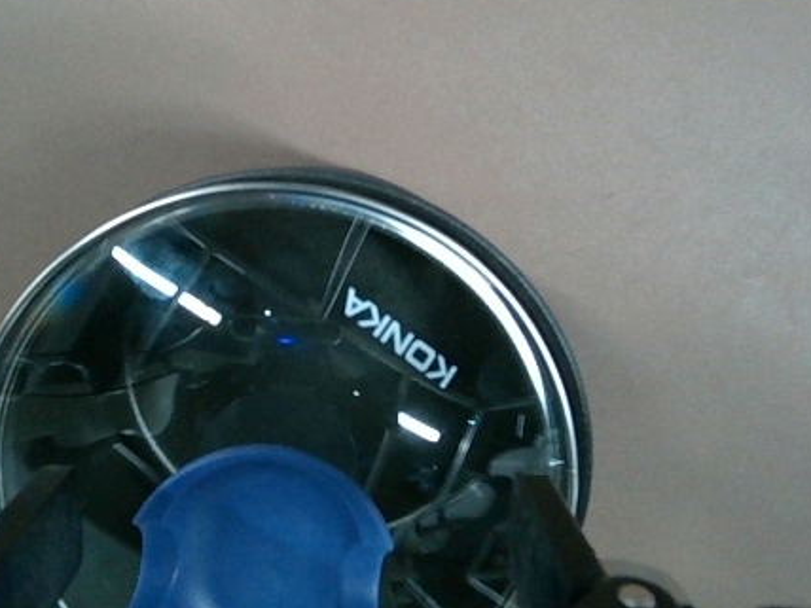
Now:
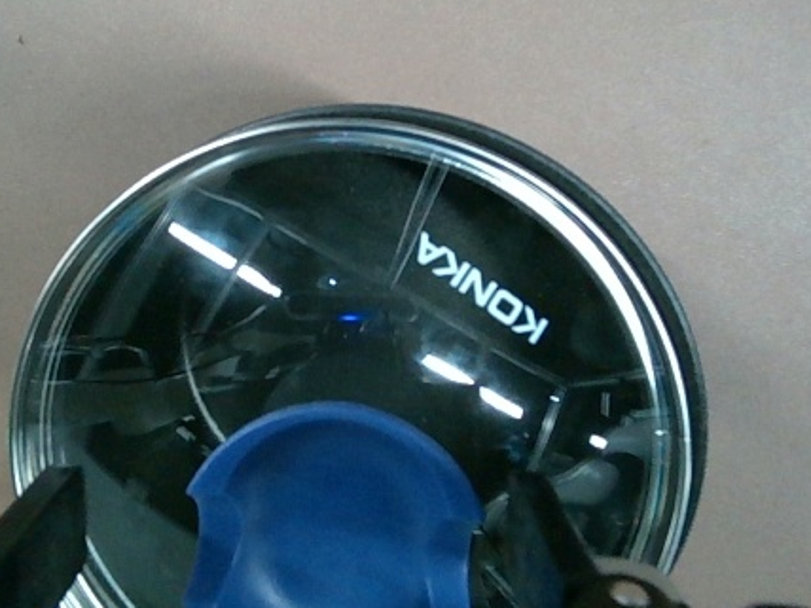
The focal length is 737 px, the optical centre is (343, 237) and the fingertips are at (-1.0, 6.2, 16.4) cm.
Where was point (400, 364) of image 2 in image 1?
[329, 387]
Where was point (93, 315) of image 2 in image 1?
[42, 336]
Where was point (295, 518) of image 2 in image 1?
[230, 545]
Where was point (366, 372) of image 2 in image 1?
[297, 397]
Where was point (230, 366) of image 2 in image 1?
[169, 383]
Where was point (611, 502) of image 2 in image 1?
[488, 519]
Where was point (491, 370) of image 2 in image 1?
[412, 397]
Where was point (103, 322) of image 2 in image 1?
[48, 340]
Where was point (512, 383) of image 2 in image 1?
[431, 410]
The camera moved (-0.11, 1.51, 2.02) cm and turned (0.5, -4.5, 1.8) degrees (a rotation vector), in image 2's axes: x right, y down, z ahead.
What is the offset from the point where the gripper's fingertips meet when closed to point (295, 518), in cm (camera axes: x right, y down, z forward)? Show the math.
In image 1: (230, 545)
Lens distortion: small
Corrected for the turn = (230, 545) rotated by (-0.5, 4.5, -1.8) degrees = (298, 552)
Parallax in y = 552 − 518 = 34 px
Pixels from centre = 552 − 237 = 315 px
Depth = (focal length × move down − pixels from centre × move ahead) / parallax = (737 × 1.51 − 315 × 2.02) / 34 = (1112.87 − 636.3) / 34 = 476.57 / 34 = 14.0 cm
Right of the camera = (x − centre x) × depth / focal length = (295 − 343) × 14.0 / 737 = -0.9 cm
Down from the camera = (y − centre y) × depth / focal length = (518 − 237) × 14.0 / 737 = 5.3 cm
Offset = (right, down, depth) − fingertips = (-0.9, 5.3, 14.0) − (-1.0, 6.2, 16.4) = (0.1, -0.9, -2.4) cm
Would closing now pinch that exact spot? maybe
